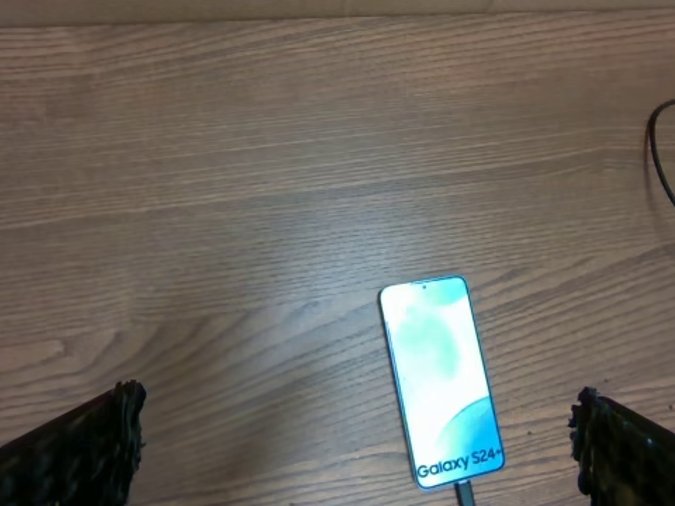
At what distance from the camera does the point at (13, 38) appear in inches? Just the number.
Answer: 14.9
Not the pixel distance, the real one: how far is the point at (262, 114) from the point at (13, 38) in inches? Just the number.
Answer: 8.0
Quick one: depth of the point at (238, 75) in inches? Just the number.
Answer: 15.6
Give the depth of the point at (603, 479) relative to the camera. Give it in inches. Just the number.
Answer: 3.4
how far the point at (363, 61) from the point at (238, 75)
Give it in inches. Just the number.
Answer: 4.4
